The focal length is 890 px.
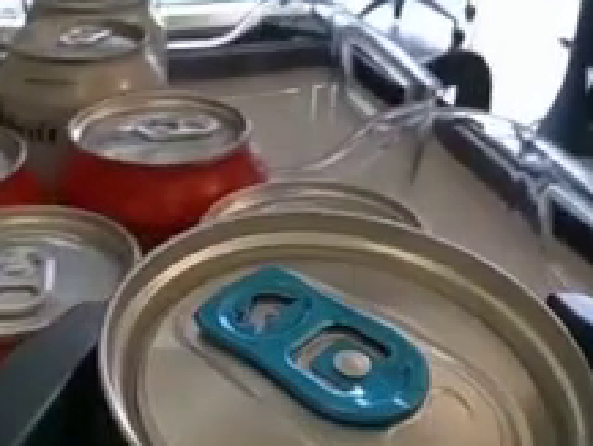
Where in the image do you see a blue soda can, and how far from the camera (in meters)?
(348,373), 0.087 meters

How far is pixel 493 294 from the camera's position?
9.9cm

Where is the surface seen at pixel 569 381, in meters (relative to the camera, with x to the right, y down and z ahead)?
(0.027, 0.016, 0.091)

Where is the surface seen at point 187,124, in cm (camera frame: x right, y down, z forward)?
(-3.4, -3.0, 27.1)

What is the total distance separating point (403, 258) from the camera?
0.338 ft

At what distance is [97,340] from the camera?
92mm

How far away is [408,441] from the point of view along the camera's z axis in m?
0.08

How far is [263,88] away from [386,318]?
0.57 m

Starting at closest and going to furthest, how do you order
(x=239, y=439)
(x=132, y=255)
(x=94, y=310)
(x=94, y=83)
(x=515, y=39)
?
(x=239, y=439) → (x=94, y=310) → (x=132, y=255) → (x=94, y=83) → (x=515, y=39)

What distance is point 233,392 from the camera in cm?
8.5

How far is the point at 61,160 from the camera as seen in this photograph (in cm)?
25.7

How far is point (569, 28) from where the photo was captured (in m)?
3.50

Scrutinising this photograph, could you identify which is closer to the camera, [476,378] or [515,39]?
[476,378]

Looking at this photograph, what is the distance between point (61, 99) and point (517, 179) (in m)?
0.28

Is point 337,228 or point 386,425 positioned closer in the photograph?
point 386,425

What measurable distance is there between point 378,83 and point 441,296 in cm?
56.0

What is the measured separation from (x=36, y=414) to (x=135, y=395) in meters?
0.01

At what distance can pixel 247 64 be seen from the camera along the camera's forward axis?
26.91 inches
